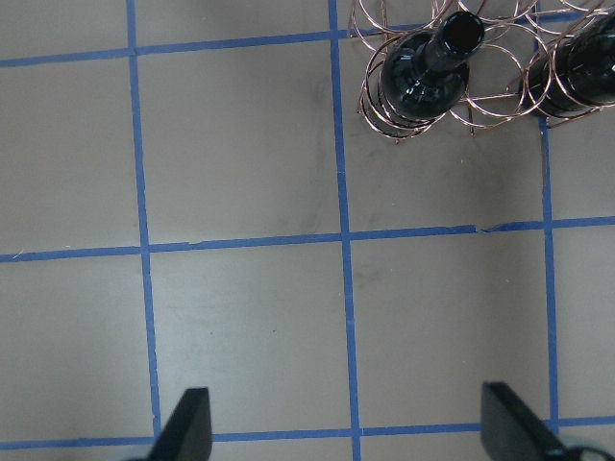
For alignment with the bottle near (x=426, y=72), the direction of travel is right.
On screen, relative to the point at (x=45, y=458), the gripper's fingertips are higher.
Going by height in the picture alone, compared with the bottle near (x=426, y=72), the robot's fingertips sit lower.
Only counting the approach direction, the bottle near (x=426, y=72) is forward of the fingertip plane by 0.189 m.
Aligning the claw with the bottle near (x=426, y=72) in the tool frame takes 0.075 m to the right and 0.161 m up.
